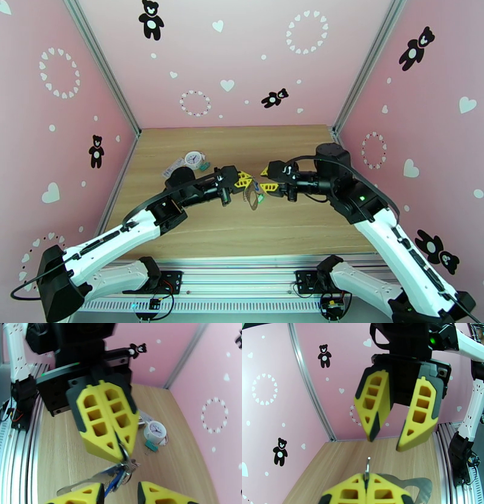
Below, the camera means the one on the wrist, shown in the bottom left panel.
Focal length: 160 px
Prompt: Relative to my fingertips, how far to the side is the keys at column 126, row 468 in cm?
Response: right 0.3

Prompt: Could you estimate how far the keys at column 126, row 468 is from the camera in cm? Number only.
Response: 11.6

